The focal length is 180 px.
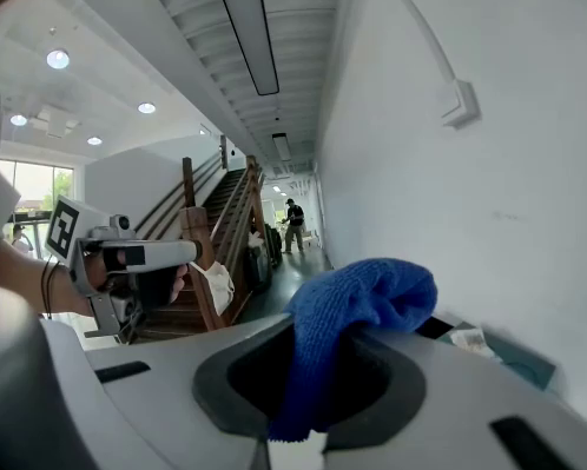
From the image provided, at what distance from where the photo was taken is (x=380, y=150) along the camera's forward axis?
0.741 metres

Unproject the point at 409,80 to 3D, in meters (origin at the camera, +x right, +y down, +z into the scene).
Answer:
(0.365, -0.504, 0.392)

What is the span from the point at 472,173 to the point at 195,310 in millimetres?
2344

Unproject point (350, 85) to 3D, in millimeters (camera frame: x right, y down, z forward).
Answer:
(342, -950, 886)

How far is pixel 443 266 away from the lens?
430mm

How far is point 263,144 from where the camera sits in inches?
127.88

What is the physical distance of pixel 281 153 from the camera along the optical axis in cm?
307.5

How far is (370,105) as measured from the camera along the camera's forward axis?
712 mm

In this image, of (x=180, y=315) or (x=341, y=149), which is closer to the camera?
(x=341, y=149)

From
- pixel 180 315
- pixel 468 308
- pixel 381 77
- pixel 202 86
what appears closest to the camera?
pixel 468 308

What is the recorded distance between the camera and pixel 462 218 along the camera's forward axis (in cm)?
33.7

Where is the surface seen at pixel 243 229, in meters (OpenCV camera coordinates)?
(-0.755, -0.087, 2.657)

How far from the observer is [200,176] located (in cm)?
388.9

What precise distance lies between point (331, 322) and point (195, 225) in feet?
4.689

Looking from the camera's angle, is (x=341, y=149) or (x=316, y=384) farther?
(x=341, y=149)

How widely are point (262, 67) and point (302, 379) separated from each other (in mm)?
1577

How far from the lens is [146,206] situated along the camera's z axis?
7.725 ft

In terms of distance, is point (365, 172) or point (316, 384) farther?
point (365, 172)

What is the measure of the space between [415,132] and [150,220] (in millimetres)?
3270

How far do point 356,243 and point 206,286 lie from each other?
4.166ft

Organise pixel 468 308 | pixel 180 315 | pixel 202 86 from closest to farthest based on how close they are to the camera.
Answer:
pixel 468 308 < pixel 202 86 < pixel 180 315

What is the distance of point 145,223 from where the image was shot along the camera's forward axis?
230.1 cm

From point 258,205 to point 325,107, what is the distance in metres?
2.099
